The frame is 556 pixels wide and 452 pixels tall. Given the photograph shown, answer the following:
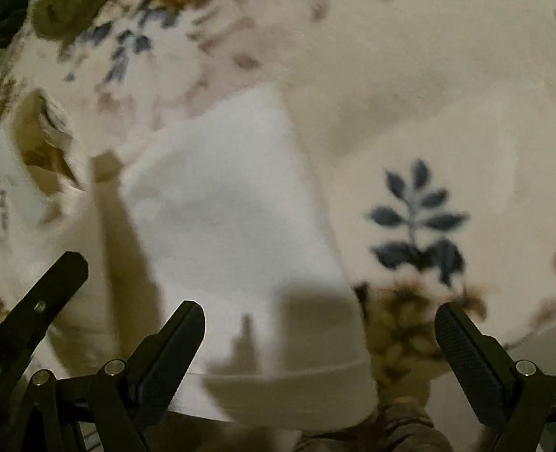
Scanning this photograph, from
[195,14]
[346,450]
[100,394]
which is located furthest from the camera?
[346,450]

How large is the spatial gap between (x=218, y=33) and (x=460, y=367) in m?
0.24

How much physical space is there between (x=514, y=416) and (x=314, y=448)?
0.67m

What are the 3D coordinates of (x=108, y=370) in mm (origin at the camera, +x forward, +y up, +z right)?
(69, -41, -50)

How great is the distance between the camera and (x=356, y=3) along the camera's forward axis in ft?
0.46

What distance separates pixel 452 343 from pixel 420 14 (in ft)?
0.56

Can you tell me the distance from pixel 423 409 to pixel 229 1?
716 millimetres

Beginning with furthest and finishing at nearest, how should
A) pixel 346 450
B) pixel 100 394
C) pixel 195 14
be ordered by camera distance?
pixel 346 450, pixel 195 14, pixel 100 394

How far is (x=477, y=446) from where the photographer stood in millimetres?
427

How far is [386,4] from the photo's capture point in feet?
0.44

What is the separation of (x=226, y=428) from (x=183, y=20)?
2.942 ft

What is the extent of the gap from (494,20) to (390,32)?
0.07 metres

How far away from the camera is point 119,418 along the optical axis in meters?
0.05

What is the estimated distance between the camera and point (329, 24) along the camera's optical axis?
148 millimetres

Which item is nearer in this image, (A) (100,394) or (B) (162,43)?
(A) (100,394)

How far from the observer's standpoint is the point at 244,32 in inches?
6.75

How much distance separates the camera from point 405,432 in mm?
450

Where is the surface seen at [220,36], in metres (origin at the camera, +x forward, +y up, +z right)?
(0.179, 0.133, -0.045)

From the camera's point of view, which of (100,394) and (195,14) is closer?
(100,394)

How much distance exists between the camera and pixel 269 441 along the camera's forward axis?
2.111ft

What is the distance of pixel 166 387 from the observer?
77mm

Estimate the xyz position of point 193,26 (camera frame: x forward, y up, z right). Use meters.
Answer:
(0.190, 0.153, -0.072)
